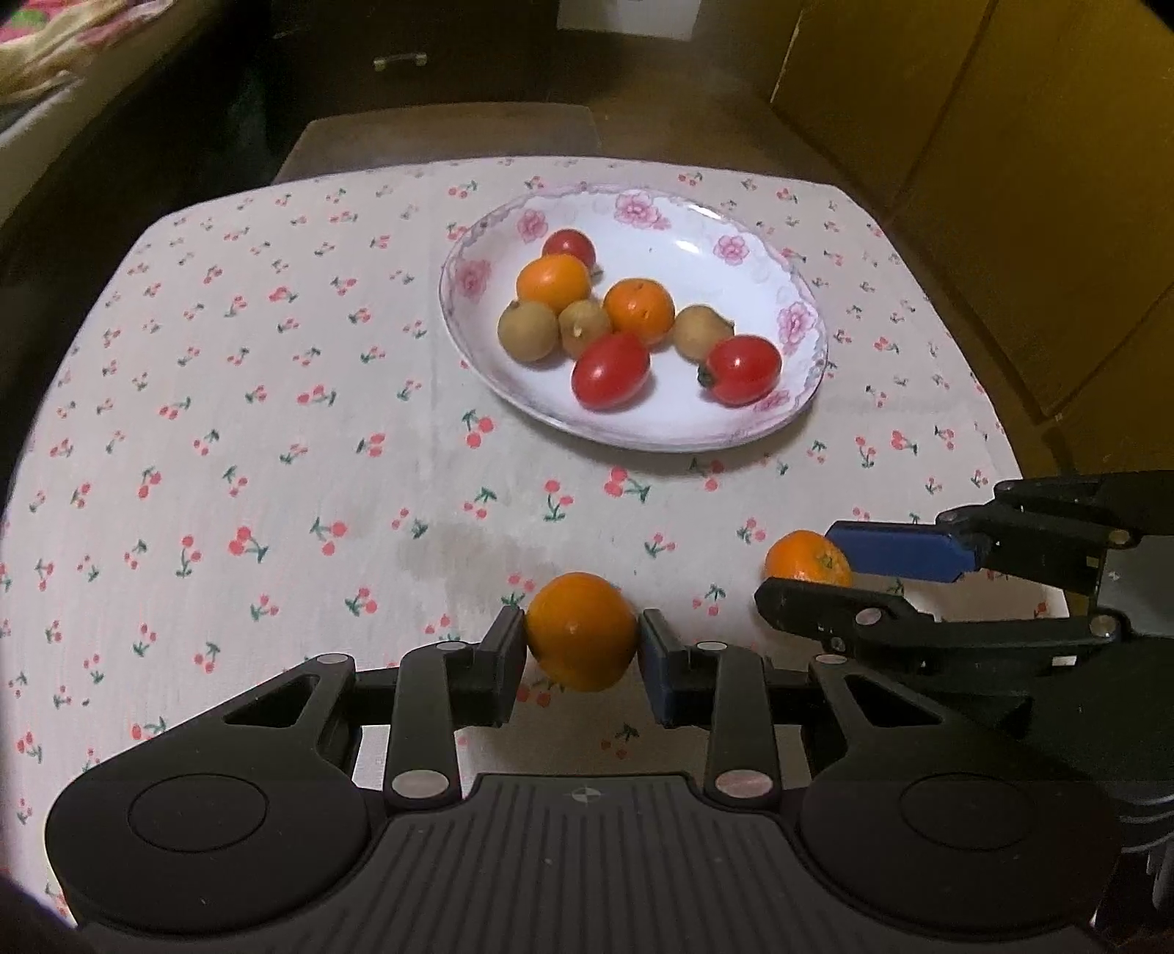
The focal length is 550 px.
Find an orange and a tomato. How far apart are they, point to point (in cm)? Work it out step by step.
Orange: at (580, 627), depth ≈ 14.4 cm
Tomato: at (609, 376), depth ≈ 22.1 cm
Difference in the image plane ≈ 8.5 cm
Depth difference = 22.1 - 14.4 = 7.7 cm
Total distance = √(difference in the image plane² + depth difference²) = √(8.5² + 7.7²) = 11.5 cm
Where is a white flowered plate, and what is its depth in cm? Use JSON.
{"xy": [698, 253], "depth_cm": 29.1}
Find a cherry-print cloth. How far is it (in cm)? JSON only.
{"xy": [266, 468], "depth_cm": 21.0}
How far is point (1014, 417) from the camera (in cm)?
58.8
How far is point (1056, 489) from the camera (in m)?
0.128
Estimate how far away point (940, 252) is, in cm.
64.1
